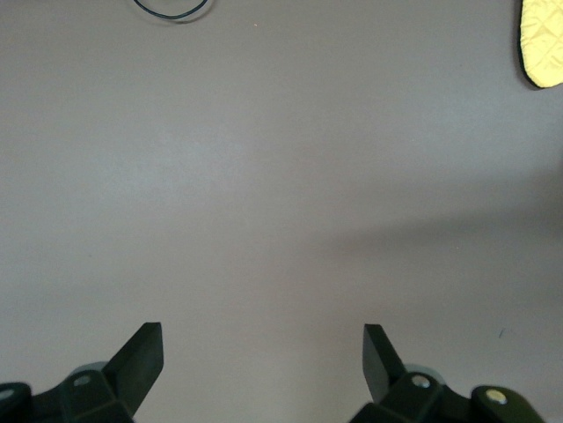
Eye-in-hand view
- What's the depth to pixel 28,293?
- About 0.613 m
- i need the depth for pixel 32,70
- About 0.567 m
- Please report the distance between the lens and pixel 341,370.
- About 0.620 m
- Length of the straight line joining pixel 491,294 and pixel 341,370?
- About 0.298 m
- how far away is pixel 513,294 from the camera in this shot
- About 0.597 m
